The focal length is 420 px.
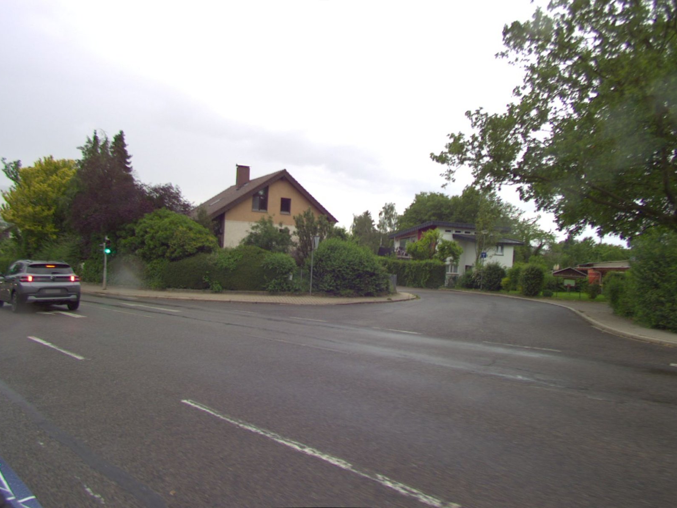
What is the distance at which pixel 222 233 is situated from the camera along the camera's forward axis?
33240 mm

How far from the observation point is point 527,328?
12.1m

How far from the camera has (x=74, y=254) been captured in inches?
1247

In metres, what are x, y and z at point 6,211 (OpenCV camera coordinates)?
(-30.33, -3.73, 37.72)

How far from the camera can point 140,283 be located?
24.1m

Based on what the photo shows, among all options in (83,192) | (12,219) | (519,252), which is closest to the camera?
(83,192)

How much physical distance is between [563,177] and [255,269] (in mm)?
14015

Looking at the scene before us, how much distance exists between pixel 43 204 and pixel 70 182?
7.12 meters

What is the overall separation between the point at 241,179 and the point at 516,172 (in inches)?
1161

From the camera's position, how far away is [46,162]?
3771 centimetres

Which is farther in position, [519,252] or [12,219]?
[519,252]

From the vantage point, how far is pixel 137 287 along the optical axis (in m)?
24.1

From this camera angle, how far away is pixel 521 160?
1649 cm

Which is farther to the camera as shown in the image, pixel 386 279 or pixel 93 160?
pixel 93 160

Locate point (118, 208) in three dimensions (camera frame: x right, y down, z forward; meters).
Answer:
(-14.06, -2.80, 26.54)

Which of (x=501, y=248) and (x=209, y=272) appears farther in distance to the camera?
(x=501, y=248)

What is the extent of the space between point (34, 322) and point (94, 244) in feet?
67.6

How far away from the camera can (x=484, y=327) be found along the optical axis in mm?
11952

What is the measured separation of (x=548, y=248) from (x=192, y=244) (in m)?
64.4

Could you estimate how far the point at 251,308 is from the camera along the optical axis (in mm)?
16318

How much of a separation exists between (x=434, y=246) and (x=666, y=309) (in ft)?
107

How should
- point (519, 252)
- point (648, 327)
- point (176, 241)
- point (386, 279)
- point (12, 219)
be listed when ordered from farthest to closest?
point (519, 252) > point (12, 219) > point (386, 279) > point (176, 241) > point (648, 327)

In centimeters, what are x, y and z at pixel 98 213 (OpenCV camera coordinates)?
(-1687, -278, 2916)
